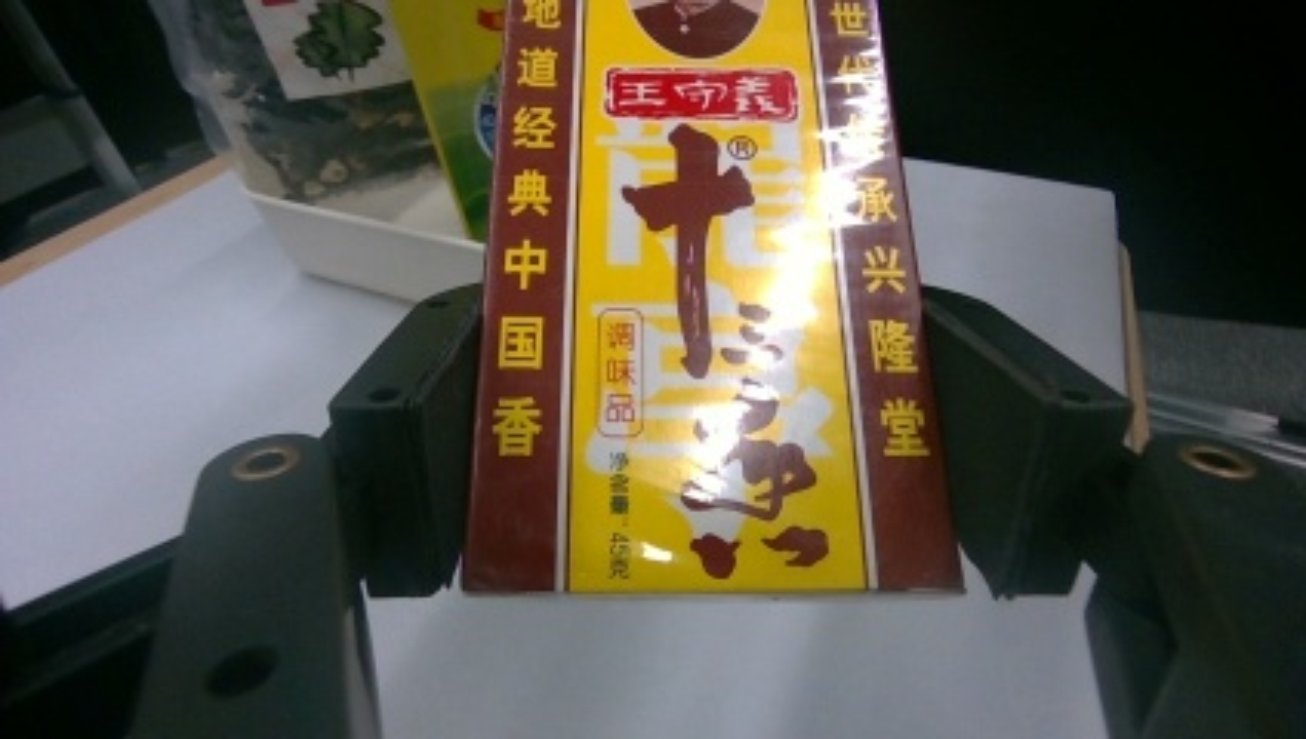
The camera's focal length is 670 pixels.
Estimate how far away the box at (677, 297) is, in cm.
8.1
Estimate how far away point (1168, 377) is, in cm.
114.3
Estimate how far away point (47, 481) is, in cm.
24.2
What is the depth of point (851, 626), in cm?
19.0
